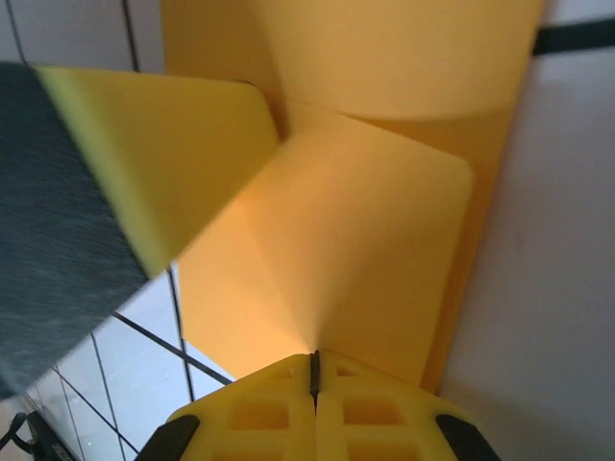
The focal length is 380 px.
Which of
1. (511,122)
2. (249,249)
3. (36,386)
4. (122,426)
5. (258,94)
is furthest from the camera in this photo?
(36,386)

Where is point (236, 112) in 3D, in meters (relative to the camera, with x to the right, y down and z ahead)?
(-0.014, -0.024, 0.075)

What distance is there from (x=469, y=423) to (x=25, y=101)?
0.265 ft

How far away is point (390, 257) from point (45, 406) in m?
0.449

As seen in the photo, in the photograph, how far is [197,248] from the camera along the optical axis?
125 millimetres

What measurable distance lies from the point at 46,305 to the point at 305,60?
0.218 feet

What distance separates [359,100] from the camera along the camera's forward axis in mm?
75

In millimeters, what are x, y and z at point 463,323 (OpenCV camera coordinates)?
(31, 17, 74)

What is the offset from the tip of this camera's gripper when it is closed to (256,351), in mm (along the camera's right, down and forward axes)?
(-18, 2, 25)

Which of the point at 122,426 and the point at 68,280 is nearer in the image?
the point at 68,280

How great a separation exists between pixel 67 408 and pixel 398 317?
352 millimetres

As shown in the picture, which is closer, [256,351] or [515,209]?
[515,209]

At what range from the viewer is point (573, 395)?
0.212ft

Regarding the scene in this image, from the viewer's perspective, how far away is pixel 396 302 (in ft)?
0.269

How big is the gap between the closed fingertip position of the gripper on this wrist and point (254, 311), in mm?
29

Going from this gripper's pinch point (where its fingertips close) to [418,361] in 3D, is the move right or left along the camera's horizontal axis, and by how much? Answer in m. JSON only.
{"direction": "right", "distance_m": 0.022}

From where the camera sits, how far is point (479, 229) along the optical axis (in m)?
0.067

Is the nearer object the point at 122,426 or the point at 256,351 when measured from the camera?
the point at 256,351

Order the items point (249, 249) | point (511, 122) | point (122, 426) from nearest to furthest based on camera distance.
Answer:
point (511, 122) < point (249, 249) < point (122, 426)

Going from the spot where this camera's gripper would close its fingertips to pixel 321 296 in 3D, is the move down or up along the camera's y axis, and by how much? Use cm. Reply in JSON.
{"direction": "up", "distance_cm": 1.9}

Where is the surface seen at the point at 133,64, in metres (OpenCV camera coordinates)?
(-0.056, -0.054, 0.120)

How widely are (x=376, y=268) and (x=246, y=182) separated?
0.033 m

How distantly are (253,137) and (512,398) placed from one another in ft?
0.237

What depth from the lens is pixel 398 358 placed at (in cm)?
8.6

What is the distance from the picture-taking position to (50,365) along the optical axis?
0.214 ft

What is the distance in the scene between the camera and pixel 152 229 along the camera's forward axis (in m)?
0.060

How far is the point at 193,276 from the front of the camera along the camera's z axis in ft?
0.428
